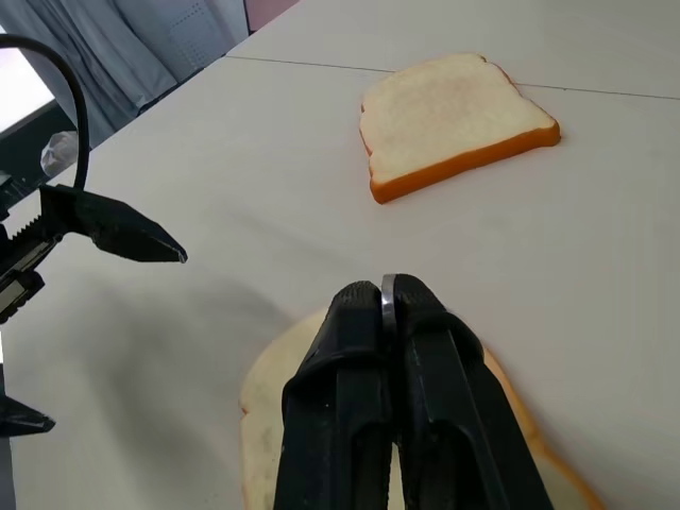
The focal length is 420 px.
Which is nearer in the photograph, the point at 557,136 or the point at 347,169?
the point at 557,136

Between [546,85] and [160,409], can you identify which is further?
[546,85]

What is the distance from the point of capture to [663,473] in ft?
0.409

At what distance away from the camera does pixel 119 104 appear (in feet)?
3.843

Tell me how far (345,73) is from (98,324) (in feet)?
1.000

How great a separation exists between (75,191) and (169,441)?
124mm

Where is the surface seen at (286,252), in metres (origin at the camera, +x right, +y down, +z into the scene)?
(-0.029, -0.003, 0.260)

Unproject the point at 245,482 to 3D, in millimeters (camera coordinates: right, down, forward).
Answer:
(-34, 89, 163)

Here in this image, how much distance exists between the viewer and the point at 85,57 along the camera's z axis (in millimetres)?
1105

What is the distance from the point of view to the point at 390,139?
0.894 feet

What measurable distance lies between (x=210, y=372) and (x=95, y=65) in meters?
1.218

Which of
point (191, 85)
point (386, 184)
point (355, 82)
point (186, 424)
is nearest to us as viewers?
point (186, 424)

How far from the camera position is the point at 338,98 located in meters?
0.372

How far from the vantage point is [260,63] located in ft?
1.739

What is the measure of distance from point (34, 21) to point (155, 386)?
1233 mm

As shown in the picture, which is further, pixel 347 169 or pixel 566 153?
pixel 347 169

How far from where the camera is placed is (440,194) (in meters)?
0.241

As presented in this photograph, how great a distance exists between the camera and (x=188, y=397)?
214mm

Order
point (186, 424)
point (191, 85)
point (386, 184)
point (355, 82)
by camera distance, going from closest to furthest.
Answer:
point (186, 424) < point (386, 184) < point (355, 82) < point (191, 85)

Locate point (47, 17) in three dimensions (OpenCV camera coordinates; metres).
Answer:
(-0.726, -0.607, 1.050)

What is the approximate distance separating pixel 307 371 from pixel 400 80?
0.989 feet

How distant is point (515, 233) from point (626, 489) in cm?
11.2

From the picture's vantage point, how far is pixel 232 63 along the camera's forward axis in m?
0.586
